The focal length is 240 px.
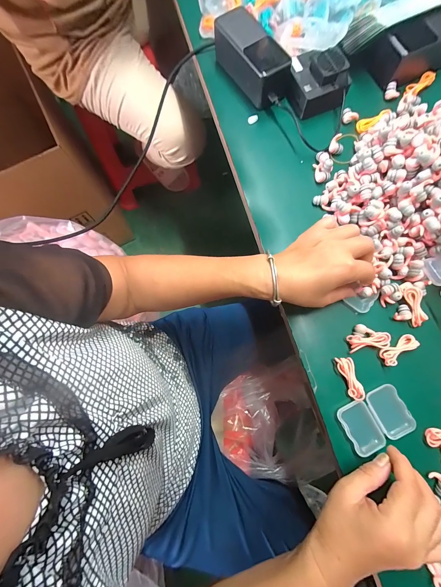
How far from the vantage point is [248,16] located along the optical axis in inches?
14.68

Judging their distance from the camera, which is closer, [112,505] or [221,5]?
[112,505]

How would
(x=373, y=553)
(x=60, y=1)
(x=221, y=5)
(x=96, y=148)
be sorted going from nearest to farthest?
(x=373, y=553) → (x=221, y=5) → (x=60, y=1) → (x=96, y=148)

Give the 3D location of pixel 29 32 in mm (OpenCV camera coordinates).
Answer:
(-425, -580, 593)

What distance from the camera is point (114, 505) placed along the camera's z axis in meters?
0.209

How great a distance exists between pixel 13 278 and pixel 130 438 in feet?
0.542

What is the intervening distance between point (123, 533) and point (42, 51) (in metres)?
0.941

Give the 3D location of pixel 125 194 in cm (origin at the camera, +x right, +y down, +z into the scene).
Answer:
(-43.2, -44.4, 115.7)

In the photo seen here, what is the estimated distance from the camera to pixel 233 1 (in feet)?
1.291

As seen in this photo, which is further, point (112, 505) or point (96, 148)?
point (96, 148)

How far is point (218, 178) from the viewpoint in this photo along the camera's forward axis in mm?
1200

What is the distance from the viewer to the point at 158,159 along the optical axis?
71.3 centimetres

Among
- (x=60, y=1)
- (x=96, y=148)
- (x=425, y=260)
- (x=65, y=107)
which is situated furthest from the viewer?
(x=96, y=148)

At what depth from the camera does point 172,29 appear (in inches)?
29.16

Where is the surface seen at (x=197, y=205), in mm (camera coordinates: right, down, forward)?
(-117, -459, 1327)

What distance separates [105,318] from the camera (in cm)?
29.2

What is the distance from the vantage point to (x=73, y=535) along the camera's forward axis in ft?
0.539

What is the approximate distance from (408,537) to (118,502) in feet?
0.804

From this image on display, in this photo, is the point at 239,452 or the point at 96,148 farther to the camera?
the point at 96,148

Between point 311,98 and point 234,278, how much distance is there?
29.5 centimetres

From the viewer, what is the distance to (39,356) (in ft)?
0.620

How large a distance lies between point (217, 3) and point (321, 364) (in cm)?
56.4

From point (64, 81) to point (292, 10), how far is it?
1.837 ft
